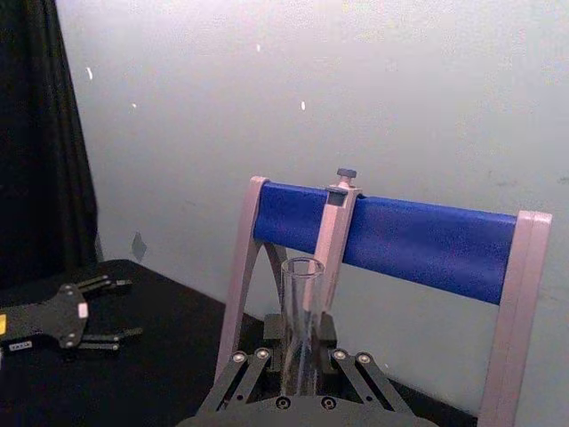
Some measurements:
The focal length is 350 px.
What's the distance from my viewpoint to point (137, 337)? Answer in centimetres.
It's about 38.1 centimeters away.
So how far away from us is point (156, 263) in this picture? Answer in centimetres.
Looks like 81.1 centimeters.
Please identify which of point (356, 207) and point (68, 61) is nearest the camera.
Point (356, 207), I think.
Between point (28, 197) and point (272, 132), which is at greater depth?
I'd go with point (28, 197).
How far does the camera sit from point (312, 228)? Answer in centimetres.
36.7 centimeters from the camera.
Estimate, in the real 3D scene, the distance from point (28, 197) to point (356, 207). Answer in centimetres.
Best guess: 88.7 centimeters.
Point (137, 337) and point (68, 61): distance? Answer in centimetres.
approx 79.7 centimeters
